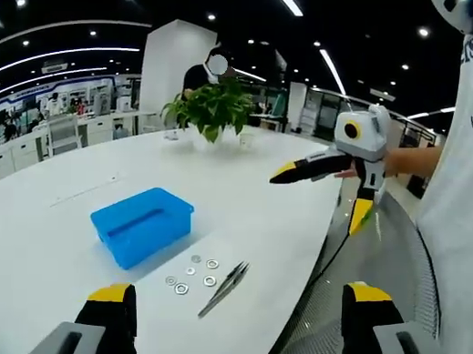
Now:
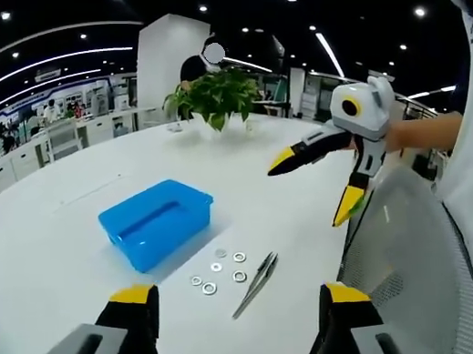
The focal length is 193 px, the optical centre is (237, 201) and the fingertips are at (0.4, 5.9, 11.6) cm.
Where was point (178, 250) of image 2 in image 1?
[158, 253]
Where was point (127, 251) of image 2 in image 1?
[113, 249]
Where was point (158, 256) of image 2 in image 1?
[140, 256]
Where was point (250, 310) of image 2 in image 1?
[215, 312]
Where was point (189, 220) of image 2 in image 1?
[171, 226]
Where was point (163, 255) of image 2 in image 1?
[145, 255]
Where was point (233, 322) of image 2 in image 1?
[200, 322]
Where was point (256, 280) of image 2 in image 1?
[224, 286]
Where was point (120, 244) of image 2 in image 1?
[108, 242]
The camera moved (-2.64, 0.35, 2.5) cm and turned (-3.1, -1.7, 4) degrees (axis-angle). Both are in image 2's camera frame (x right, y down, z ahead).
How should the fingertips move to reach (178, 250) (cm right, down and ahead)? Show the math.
In image 1: (158, 253)
Lens distortion: small
With the camera's turn undone = (158, 253) rotated by (3.1, 1.7, -4) degrees = (169, 246)
Shift in x = 169 - 178 = -9 px, too small to triangulate
Estimated depth: about 28.0 cm
Right of the camera: about -9.1 cm
Down from the camera: about 7.6 cm
Offset = (right, down, depth) - fingertips = (-9.1, 7.6, 28.0) - (0.4, 5.9, 11.6) = (-9.5, 1.7, 16.4) cm
Between the fingers? no
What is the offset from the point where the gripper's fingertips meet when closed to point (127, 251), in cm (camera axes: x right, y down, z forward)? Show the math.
In image 1: (113, 249)
Lens distortion: too large to triangulate
Estimated depth: about 20.6 cm
Right of the camera: about -13.7 cm
Down from the camera: about 6.3 cm
Offset = (right, down, depth) - fingertips = (-13.7, 6.3, 20.6) - (0.4, 5.9, 11.6) = (-14.1, 0.4, 9.0) cm
Between the fingers? no
